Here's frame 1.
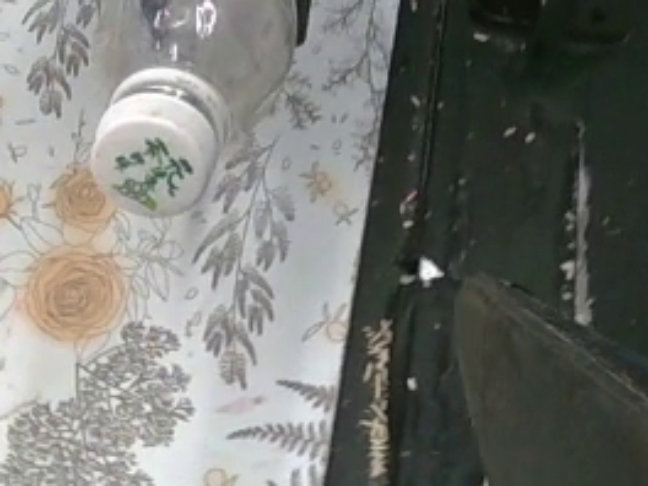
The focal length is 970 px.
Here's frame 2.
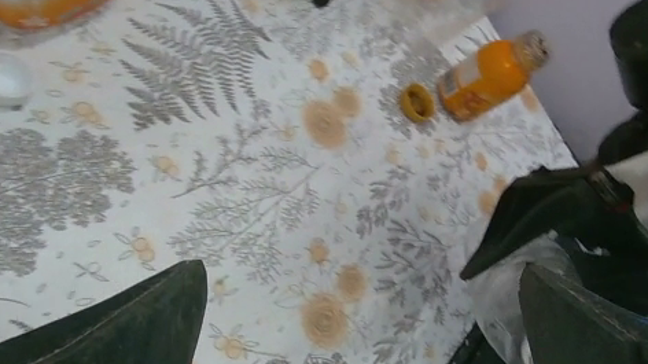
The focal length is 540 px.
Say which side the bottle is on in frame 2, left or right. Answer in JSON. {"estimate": "right"}
